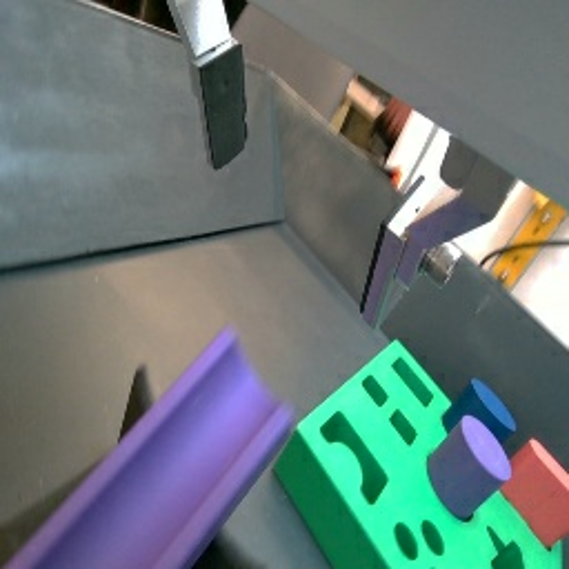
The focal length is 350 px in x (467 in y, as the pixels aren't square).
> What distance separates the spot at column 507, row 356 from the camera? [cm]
48.2
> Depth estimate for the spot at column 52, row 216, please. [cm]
33.6
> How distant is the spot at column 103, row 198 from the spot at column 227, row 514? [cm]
30.2
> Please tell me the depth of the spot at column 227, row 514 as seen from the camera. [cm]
18.4
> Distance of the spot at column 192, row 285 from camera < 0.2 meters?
no
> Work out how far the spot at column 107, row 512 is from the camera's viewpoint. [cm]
18.3
